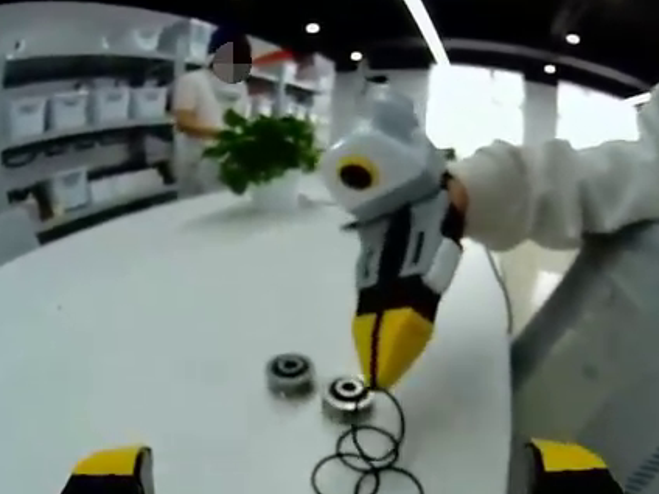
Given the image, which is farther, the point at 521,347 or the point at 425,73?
the point at 425,73

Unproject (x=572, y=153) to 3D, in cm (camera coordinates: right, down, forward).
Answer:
(22.9, -10.0, 24.5)

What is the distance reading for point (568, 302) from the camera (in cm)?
27.5

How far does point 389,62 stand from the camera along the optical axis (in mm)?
4878

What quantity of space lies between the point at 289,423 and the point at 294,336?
12.3 centimetres

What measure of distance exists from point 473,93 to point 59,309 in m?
5.526

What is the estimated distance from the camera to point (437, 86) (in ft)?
15.344

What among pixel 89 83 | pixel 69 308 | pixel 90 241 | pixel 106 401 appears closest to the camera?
pixel 106 401

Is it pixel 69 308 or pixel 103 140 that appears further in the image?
pixel 103 140

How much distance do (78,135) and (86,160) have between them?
51.0 centimetres

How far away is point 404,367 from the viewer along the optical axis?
0.179 meters

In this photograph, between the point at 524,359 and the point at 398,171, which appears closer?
the point at 398,171

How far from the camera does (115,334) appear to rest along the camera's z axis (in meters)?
0.324

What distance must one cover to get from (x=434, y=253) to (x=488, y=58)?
18.541 feet

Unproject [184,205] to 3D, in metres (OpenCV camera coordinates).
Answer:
(-0.536, -0.166, 1.142)

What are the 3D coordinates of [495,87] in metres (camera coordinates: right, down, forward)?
(2.549, -2.617, 4.332)

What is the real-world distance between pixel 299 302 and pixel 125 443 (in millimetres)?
269

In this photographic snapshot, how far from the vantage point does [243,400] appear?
0.242m

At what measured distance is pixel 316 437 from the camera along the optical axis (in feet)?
0.678

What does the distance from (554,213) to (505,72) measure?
5486 millimetres

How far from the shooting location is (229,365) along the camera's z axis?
28.4 centimetres

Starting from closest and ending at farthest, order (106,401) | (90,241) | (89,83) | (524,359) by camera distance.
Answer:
(106,401) → (524,359) → (90,241) → (89,83)

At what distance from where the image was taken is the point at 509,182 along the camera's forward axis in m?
0.245
